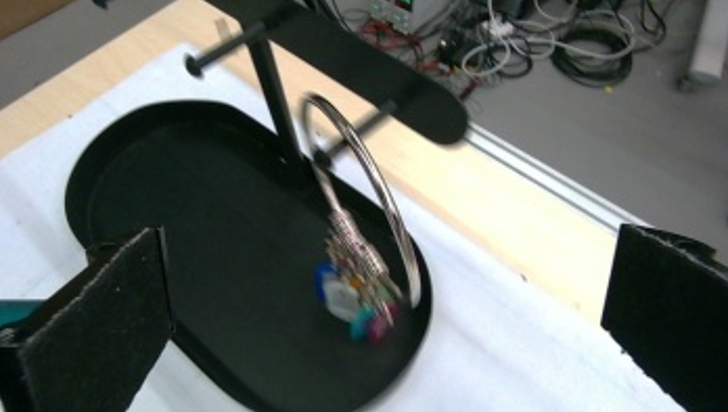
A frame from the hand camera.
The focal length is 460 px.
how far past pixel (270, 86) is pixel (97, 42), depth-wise 125.6 cm
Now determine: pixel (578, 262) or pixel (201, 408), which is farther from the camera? Pixel (578, 262)
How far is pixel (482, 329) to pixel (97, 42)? 168.3 cm
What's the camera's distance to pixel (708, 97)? 130.5 cm
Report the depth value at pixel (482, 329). 30.1 cm
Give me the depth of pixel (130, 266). 7.2 cm
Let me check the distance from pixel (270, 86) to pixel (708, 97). 146.5 cm
